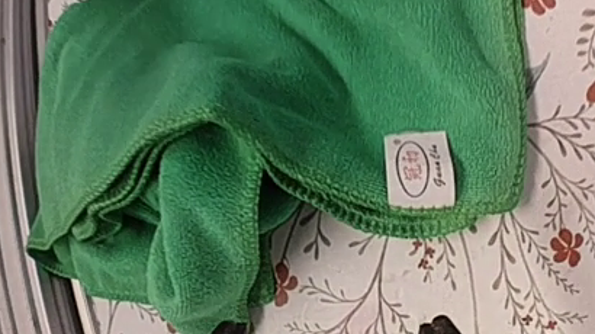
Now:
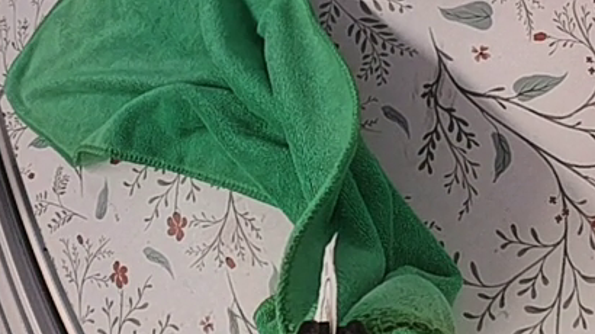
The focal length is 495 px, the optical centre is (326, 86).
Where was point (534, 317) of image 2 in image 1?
out of view
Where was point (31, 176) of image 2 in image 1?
hidden
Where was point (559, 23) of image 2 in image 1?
out of view
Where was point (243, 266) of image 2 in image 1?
out of view
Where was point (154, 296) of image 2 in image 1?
out of view
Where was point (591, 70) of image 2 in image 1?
out of view
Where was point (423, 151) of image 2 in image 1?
out of view
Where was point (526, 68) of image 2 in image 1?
out of view
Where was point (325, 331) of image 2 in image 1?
on the gripper
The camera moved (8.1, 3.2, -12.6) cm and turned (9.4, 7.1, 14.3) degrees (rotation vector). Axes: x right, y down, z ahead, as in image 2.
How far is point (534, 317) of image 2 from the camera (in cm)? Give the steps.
In image 1: out of view, so can't triangulate
Estimated depth: about 22.6 cm
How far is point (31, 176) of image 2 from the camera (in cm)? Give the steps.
In image 1: hidden, so can't triangulate
Estimated depth: about 37.4 cm
